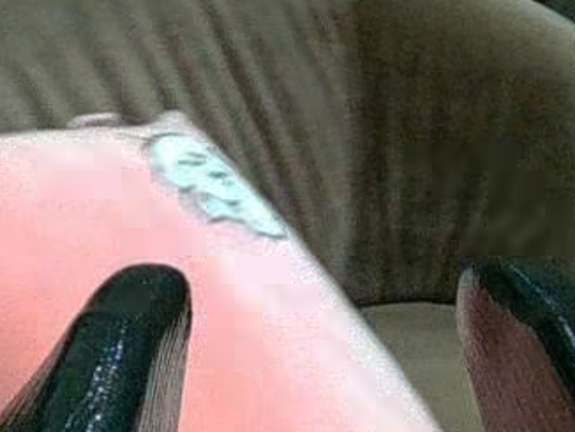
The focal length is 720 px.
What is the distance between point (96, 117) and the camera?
462 mm

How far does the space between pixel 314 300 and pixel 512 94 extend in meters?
0.364

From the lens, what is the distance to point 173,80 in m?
0.521

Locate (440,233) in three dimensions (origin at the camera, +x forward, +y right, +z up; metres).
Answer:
(0.685, 0.144, -0.017)

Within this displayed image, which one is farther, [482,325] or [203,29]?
[203,29]

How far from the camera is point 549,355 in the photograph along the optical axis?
2.99 inches

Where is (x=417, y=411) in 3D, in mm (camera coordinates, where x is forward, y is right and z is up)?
(378, 68, -103)

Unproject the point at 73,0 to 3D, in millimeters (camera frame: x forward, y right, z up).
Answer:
(473, -141, 142)

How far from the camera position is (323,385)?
1.054ft

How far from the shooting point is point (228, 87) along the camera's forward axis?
1.831 feet

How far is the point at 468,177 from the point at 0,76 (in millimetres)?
416

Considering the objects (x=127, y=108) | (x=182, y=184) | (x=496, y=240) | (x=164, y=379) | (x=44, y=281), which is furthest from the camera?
(x=496, y=240)

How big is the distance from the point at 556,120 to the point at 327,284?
35.1 cm

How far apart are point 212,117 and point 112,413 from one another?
491mm

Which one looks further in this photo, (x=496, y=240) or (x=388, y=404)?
(x=496, y=240)

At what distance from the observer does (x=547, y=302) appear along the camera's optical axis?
81 mm

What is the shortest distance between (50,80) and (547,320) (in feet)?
1.364

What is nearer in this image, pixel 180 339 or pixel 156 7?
pixel 180 339

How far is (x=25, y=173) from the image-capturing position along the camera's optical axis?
0.321m

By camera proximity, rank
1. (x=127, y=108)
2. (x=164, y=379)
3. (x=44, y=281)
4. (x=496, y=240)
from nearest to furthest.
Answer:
(x=164, y=379) < (x=44, y=281) < (x=127, y=108) < (x=496, y=240)

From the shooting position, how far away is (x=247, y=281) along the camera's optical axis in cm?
34.5

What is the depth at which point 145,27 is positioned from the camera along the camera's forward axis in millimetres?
509

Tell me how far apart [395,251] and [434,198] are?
63 mm
